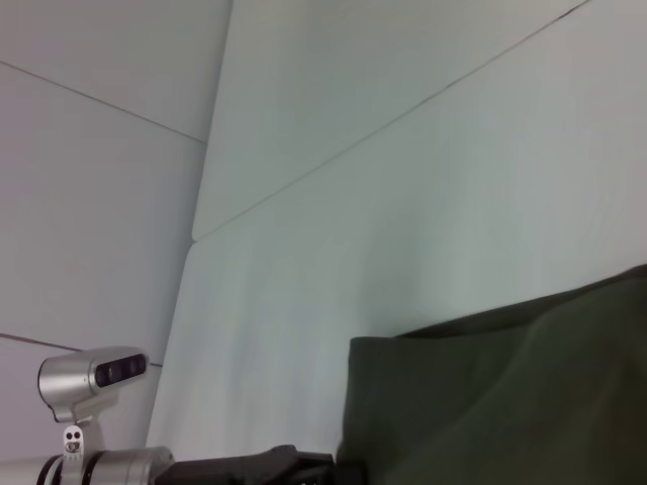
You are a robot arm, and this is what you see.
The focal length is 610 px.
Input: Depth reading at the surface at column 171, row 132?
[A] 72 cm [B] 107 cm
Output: B
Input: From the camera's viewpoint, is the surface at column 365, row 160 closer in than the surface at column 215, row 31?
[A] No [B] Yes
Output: B
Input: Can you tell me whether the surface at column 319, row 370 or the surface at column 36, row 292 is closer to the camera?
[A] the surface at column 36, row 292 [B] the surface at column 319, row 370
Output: B
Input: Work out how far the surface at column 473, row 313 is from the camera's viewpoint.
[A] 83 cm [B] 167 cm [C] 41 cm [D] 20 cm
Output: C
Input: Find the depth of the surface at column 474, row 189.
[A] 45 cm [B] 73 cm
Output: A
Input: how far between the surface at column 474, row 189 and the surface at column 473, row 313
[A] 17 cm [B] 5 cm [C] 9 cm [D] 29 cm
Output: C
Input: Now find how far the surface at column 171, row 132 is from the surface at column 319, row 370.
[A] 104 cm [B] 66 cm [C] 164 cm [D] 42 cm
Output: B
